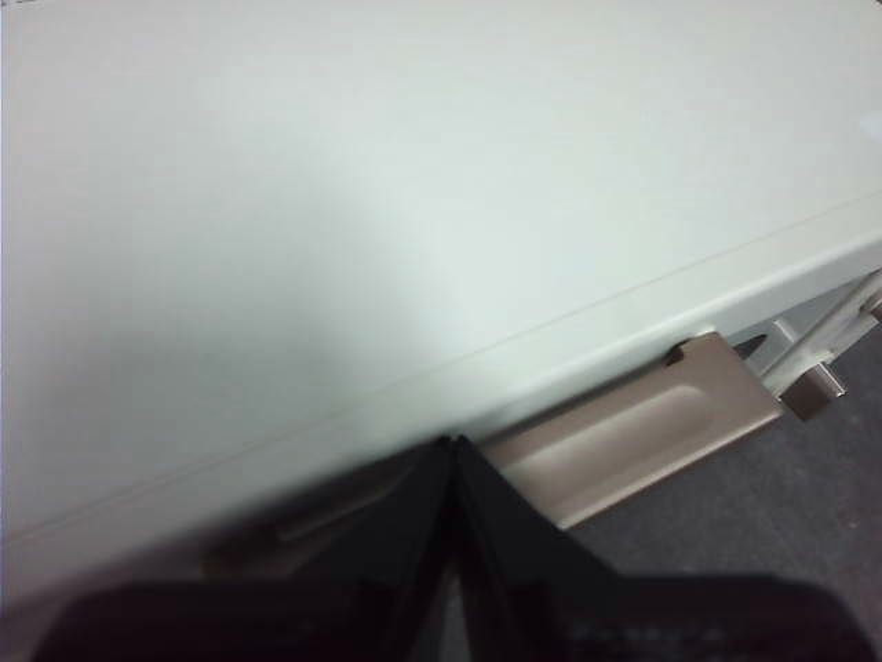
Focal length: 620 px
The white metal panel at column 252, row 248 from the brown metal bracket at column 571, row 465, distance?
My estimate is 3.5 inches.
